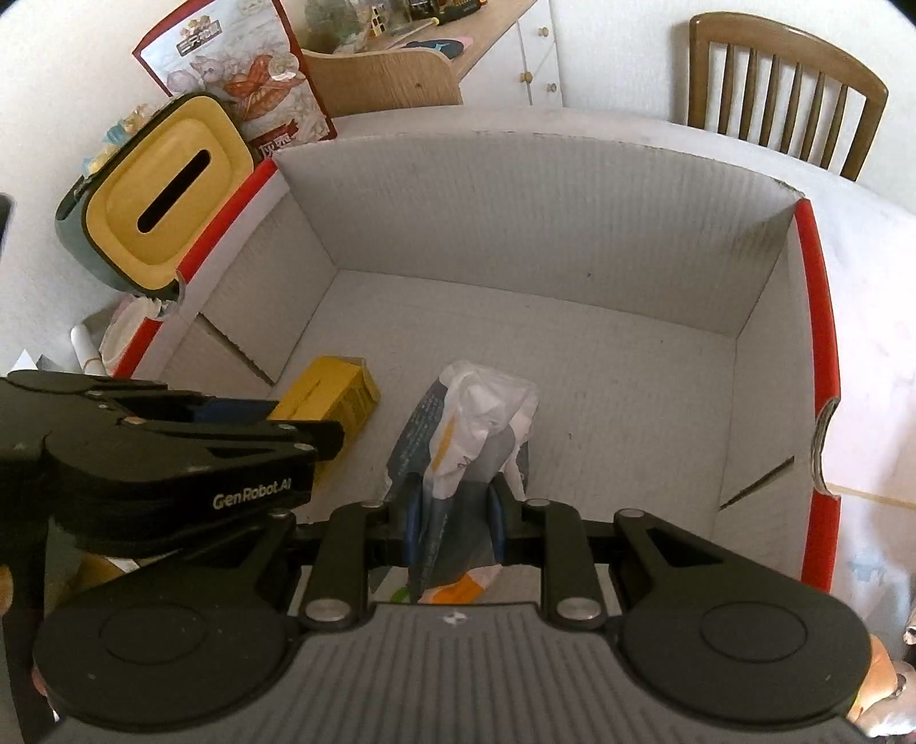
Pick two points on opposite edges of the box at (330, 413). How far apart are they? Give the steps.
True size ~ 4.3 cm
Endpoints: (294, 383), (356, 435)
Size in the image = sqrt((356 - 294)**2 + (435 - 383)**2) = 81 px
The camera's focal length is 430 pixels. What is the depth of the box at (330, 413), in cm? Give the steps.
Depth = focal length * true size / size in the image = 430 * 4.3 / 81 = 22.8 cm
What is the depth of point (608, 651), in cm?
4.6
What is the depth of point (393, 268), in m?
0.28
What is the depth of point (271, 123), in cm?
35.5
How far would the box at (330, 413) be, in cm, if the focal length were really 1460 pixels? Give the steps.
Depth = focal length * true size / size in the image = 1460 * 4.3 / 81 = 77.5 cm
